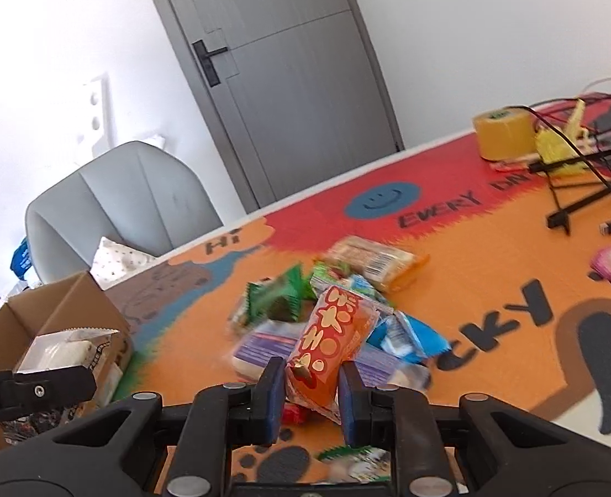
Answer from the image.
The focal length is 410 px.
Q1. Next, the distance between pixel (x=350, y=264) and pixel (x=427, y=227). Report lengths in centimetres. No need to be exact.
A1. About 10 cm.

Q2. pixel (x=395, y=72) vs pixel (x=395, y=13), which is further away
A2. Pixel (x=395, y=72).

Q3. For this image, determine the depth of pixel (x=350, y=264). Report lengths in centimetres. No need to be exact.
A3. About 35 cm.

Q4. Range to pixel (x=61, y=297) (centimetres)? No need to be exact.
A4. About 37 cm.

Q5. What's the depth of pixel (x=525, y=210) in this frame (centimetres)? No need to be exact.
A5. About 36 cm.

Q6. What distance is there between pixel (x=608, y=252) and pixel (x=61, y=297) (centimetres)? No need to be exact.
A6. About 50 cm.

